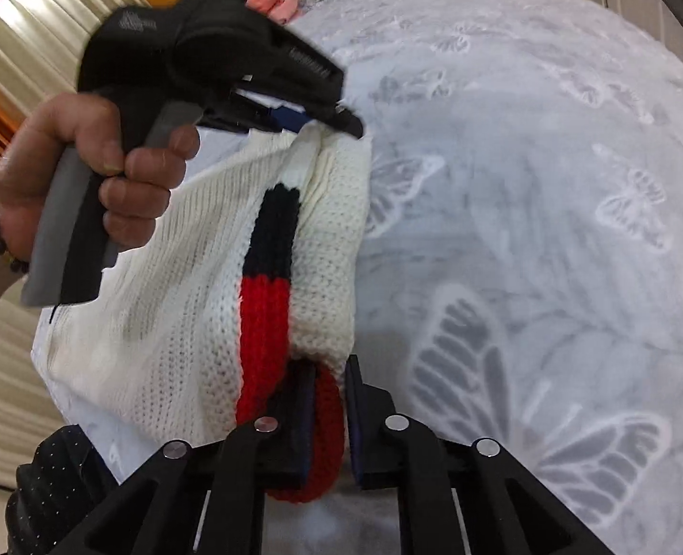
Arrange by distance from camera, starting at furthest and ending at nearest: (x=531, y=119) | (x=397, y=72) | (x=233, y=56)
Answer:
(x=397, y=72) → (x=531, y=119) → (x=233, y=56)

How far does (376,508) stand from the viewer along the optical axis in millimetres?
97

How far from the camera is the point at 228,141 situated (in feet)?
1.101

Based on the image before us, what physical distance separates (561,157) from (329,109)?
0.151 metres

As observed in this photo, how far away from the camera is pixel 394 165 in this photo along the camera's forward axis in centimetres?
19.2

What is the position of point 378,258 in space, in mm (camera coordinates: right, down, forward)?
(20, -10, 161)

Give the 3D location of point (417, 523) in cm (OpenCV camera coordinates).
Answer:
(1.6, 4.9, 4.2)

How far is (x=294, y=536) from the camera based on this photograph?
9.9 centimetres

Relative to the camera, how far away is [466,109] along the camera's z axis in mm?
193

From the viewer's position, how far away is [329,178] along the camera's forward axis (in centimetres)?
15.5

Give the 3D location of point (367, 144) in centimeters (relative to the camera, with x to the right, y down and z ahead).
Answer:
(1.9, -9.3, 19.1)

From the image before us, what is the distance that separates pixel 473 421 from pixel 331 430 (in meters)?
0.059

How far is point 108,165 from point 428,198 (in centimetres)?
16.7

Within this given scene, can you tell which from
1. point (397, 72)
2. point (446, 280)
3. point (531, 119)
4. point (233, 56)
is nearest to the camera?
point (233, 56)

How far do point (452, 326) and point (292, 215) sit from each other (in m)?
0.087

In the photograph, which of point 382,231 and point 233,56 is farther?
point 382,231

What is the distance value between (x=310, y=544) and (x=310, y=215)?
159 millimetres

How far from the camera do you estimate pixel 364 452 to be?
6.8cm

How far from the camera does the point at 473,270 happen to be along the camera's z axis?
13.6cm

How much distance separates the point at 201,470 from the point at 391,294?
0.380ft

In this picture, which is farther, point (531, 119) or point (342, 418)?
point (531, 119)

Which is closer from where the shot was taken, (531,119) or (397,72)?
(531,119)

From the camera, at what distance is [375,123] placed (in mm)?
227
